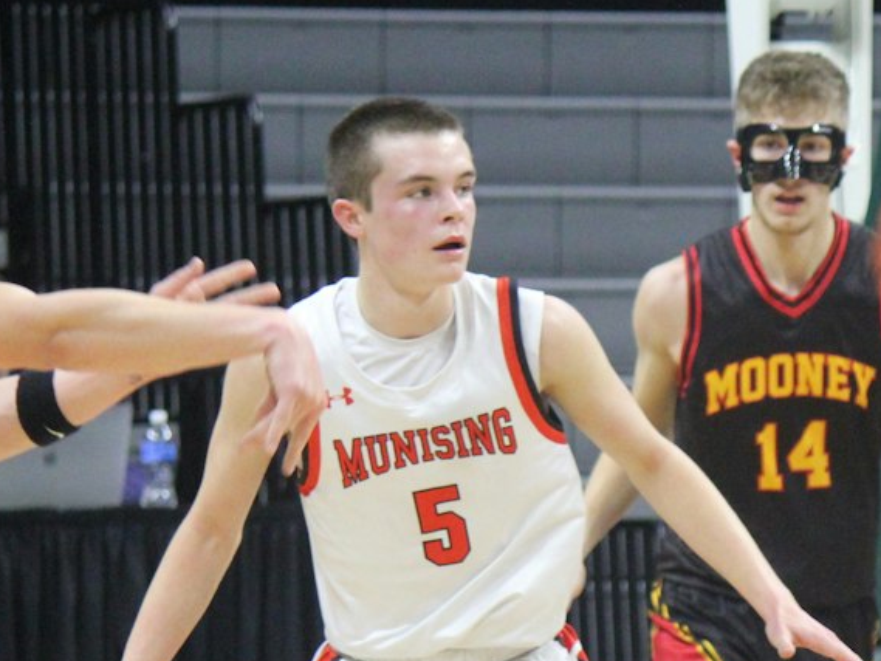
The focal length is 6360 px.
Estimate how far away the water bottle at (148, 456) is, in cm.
1875.0
